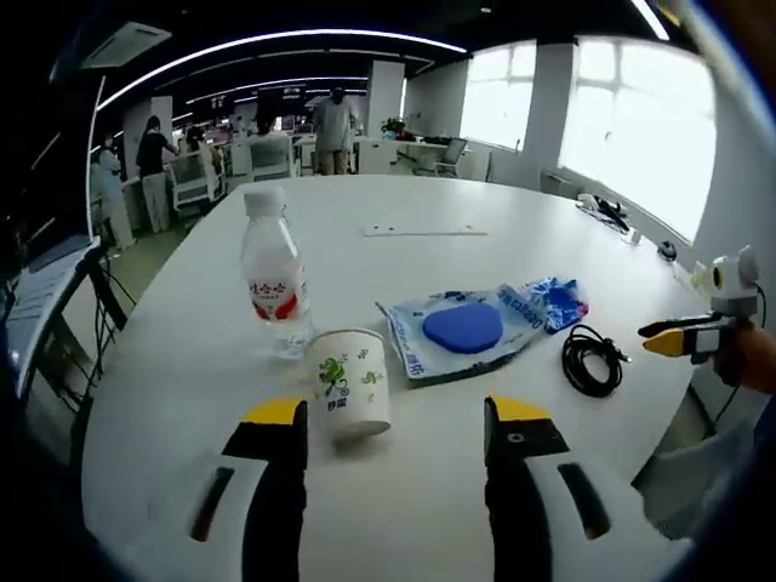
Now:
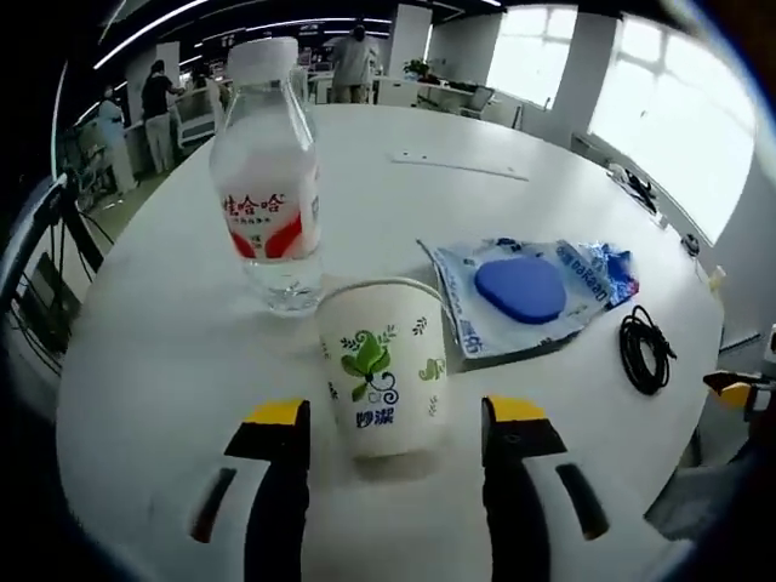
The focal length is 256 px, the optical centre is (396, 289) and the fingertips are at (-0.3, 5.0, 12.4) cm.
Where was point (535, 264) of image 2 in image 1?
[476, 309]
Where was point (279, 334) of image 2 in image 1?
[284, 370]
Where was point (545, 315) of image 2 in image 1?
[478, 346]
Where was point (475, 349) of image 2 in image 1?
[418, 372]
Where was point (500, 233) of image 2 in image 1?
[448, 287]
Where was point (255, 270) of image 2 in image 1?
[269, 327]
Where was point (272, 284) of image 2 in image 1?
[279, 336]
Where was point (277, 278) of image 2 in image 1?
[282, 332]
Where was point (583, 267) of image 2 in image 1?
[520, 303]
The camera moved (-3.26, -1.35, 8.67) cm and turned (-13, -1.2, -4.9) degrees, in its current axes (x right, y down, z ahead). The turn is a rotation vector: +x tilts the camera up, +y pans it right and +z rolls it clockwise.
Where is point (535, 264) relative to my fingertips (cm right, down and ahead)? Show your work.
In image 1: (476, 309)
Lens distortion: too large to triangulate
Depth ≈ 24.2 cm
Right of the camera ≈ 14.7 cm
Down from the camera ≈ -2.5 cm
From the fingertips = (right, down, depth) - fingertips = (14.7, -2.5, 24.2) - (-0.3, 5.0, 12.4) = (15.0, -7.5, 11.8) cm
Between the fingers? no
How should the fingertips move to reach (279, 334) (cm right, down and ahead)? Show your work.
In image 1: (284, 370)
Lens distortion: too large to triangulate
Depth ≈ 16.9 cm
Right of the camera ≈ -8.4 cm
Down from the camera ≈ 3.2 cm
From the fingertips = (right, down, depth) - fingertips = (-8.4, 3.2, 16.9) - (-0.3, 5.0, 12.4) = (-8.1, -1.8, 4.5) cm
Between the fingers? no
